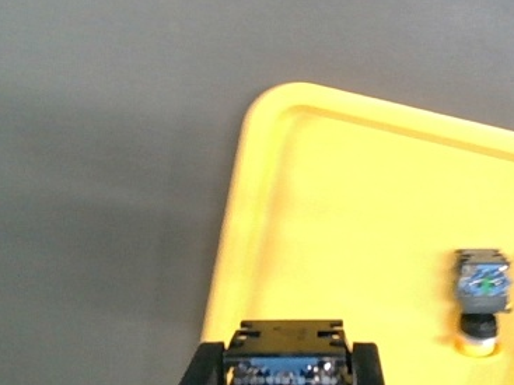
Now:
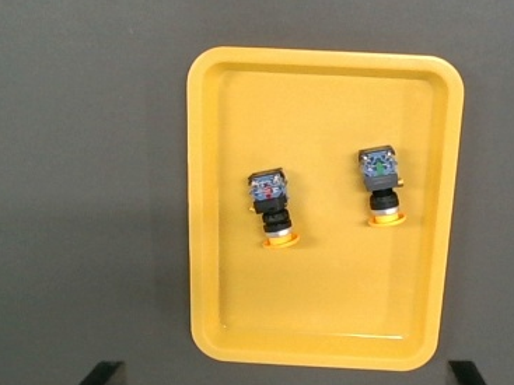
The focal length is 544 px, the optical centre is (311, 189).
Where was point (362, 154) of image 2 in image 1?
[464, 261]
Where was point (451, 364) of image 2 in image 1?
on the gripper
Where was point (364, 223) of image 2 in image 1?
[441, 340]
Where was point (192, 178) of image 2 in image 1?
[225, 253]
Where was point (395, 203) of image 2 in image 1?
[494, 333]
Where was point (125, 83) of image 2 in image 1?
[151, 100]
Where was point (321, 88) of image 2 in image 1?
[426, 160]
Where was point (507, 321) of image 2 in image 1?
out of view
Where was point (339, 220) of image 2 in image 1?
[408, 332]
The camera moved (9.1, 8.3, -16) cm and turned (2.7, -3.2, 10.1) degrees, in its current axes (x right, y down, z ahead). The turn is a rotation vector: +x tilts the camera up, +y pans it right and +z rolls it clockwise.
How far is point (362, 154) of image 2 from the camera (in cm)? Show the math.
Same point in image 1: (464, 261)
Lens distortion: small
Corrected for the turn = (464, 261) rotated by (-2.7, 3.2, -10.1) degrees = (511, 257)
Disparity in x = 511 - 362 = 149 px
Pixels from centre = 511 - 311 = 200 px
Depth = (focal length * move right - pixels from centre * move ahead) / disparity = (544 * 9.1 - 200 * (-16)) / 149 = (4950.4 - (-3200)) / 149 = 8150.4 / 149 = 54.7 cm
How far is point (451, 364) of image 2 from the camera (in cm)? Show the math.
Same point in image 1: it moves with the camera, so can't triangulate
Depth by eye: about 14.6 cm
